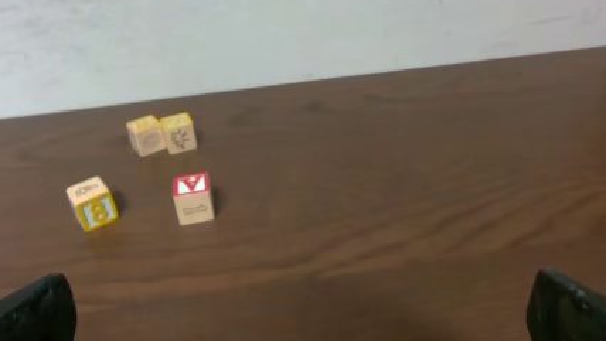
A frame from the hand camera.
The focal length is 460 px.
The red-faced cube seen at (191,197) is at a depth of 0.369 metres.
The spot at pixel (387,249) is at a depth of 0.343 metres.
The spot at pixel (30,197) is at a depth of 0.430 metres.
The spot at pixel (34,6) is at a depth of 0.512 metres.
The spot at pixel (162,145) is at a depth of 0.480 metres.
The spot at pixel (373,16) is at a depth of 0.570 metres.
